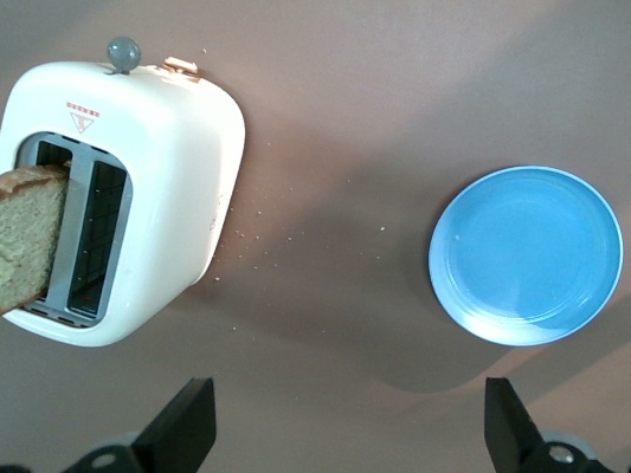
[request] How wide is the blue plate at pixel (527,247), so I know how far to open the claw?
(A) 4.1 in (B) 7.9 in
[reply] B
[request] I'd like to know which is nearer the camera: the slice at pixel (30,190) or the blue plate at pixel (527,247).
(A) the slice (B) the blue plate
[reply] A
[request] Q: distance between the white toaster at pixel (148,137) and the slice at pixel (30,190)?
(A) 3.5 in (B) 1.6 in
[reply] A
